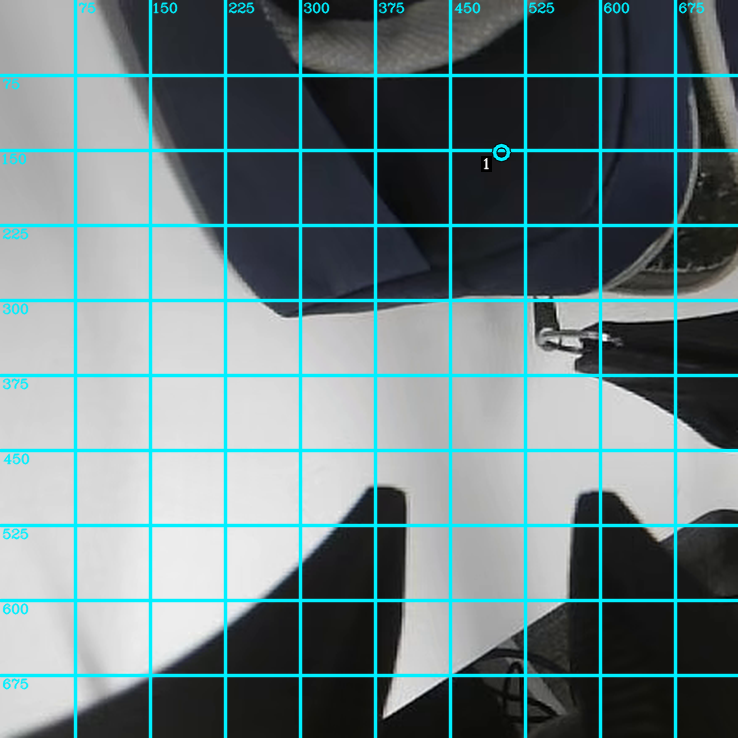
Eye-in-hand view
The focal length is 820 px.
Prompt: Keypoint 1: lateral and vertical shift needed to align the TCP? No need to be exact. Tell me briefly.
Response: Move the gripper 0 in right and 2 in up.

